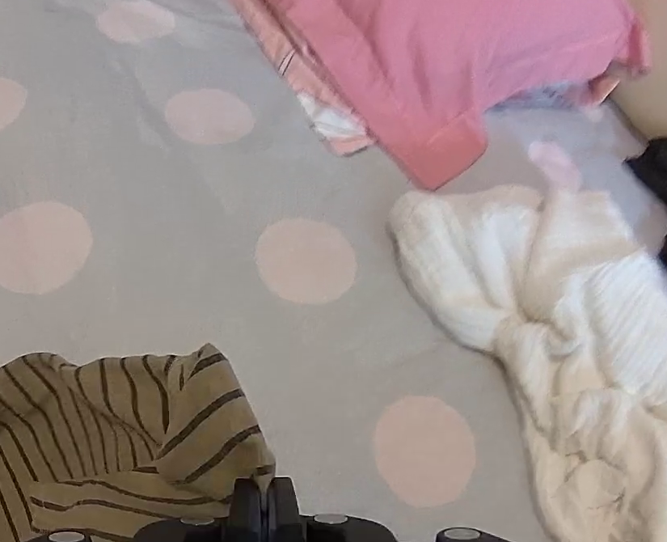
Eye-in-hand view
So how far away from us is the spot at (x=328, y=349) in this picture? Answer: 357 mm
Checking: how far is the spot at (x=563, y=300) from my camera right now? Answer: 375 mm
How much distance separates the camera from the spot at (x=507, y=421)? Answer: 374 mm
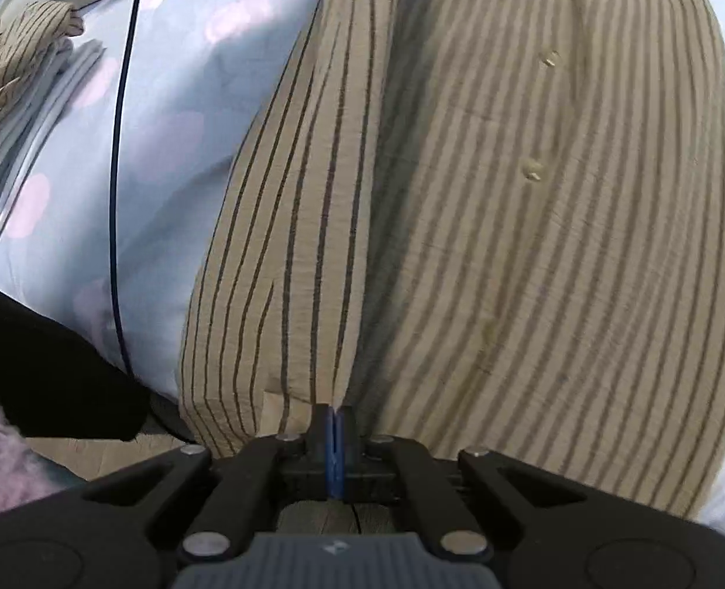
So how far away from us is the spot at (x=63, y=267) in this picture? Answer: 282 mm
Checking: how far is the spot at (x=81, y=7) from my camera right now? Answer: 434 mm
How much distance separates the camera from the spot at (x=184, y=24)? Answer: 354 mm
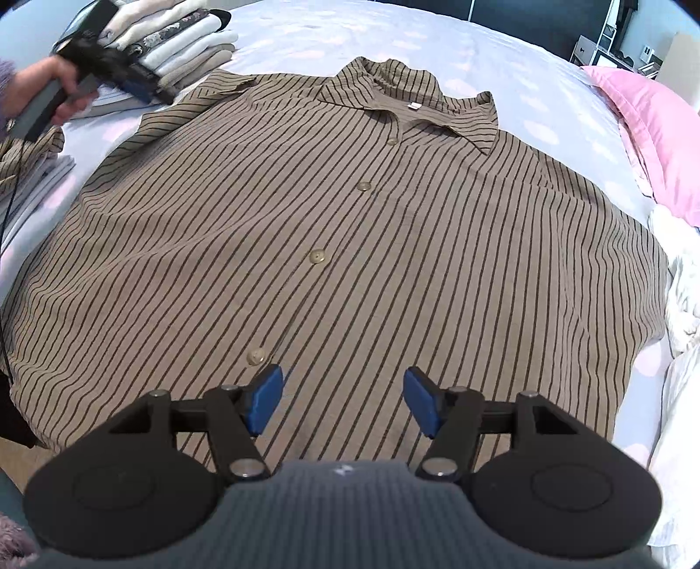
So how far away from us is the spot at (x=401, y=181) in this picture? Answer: 337 mm
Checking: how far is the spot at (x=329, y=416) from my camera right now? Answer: 220 mm
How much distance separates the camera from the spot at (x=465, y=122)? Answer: 399 mm
